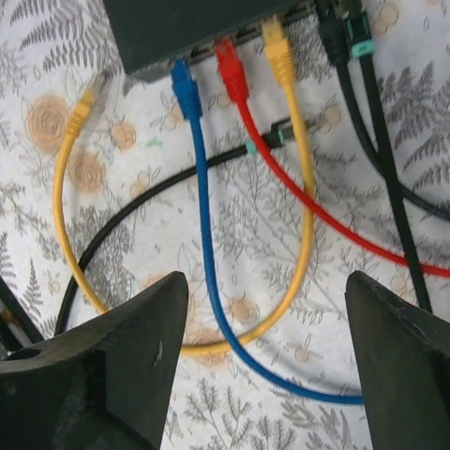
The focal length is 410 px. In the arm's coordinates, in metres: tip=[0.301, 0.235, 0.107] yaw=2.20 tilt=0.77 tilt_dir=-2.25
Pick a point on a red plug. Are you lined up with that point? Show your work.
Red plug: pixel (230, 65)
Going straight down, the gripper lands at: (306, 238)
Offset right in the image ≈ -0.040 m
Offset up in the image ≈ 0.097 m
Image right, in the arm's axes = (cos(yaw), sin(yaw)) = (cos(2.20), sin(2.20)) = (-0.589, 0.808)
Image up, in the arm's axes = (-sin(yaw), cos(yaw)) = (-0.808, -0.589)
Move = offset right × image right + offset up × image up = -0.040 × (-0.589, 0.808) + 0.097 × (-0.808, -0.589) = (-0.055, -0.089) m
New position = tip + move = (0.301, 0.235) + (-0.055, -0.089) = (0.246, 0.146) m
Distance to move = √((-0.055)² + (-0.089)²) = 0.105 m
Lined up (within 0.02 m)? 0.105 ≥ 0.02, so no
